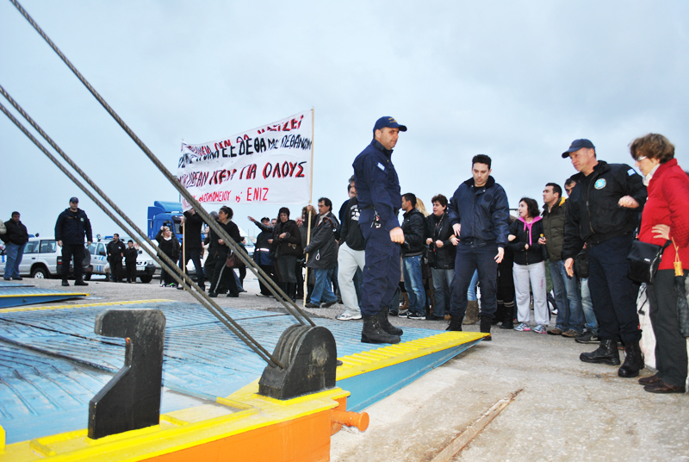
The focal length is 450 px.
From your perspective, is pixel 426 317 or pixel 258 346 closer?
pixel 258 346

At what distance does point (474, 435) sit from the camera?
2.15 meters

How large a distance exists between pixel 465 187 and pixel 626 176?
168 centimetres

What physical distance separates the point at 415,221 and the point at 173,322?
373 centimetres

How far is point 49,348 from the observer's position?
2922 millimetres

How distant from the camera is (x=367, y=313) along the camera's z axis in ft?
11.9

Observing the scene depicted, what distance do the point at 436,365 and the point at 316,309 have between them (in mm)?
4486

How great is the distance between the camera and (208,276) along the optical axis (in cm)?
983

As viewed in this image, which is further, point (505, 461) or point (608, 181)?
point (608, 181)

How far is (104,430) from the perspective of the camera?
132 cm

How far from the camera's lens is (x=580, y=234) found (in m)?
3.84

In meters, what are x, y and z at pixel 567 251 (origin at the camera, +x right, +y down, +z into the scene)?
(2.01, 0.18, 4.02)

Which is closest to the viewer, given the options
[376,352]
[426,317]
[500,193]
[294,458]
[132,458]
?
[132,458]

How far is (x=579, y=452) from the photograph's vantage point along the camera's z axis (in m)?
1.96

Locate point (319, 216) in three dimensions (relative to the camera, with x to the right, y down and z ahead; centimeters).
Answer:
(-43, -25, 785)

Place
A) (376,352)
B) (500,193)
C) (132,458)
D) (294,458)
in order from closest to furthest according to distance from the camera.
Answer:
(132,458), (294,458), (376,352), (500,193)

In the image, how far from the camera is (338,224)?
307 inches

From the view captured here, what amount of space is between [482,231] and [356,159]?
1.74 metres

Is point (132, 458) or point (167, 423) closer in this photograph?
point (132, 458)

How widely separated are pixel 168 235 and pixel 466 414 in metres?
12.4

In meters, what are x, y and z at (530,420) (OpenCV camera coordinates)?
(0.97, 0.98, 2.33)

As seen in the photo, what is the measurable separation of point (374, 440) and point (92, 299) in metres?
6.87

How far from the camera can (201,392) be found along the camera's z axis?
211cm
